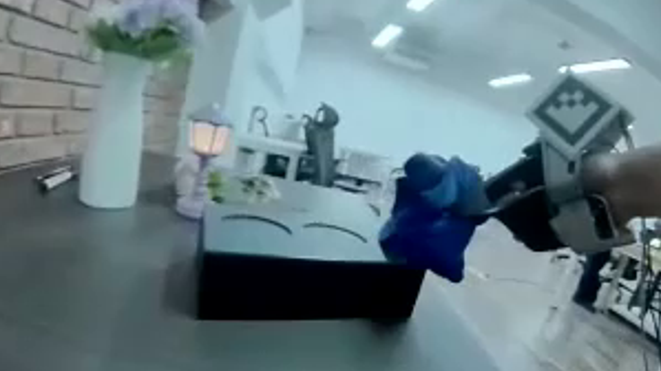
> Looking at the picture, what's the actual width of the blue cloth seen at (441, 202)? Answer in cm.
9.2cm
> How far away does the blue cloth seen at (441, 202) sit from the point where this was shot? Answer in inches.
13.0in
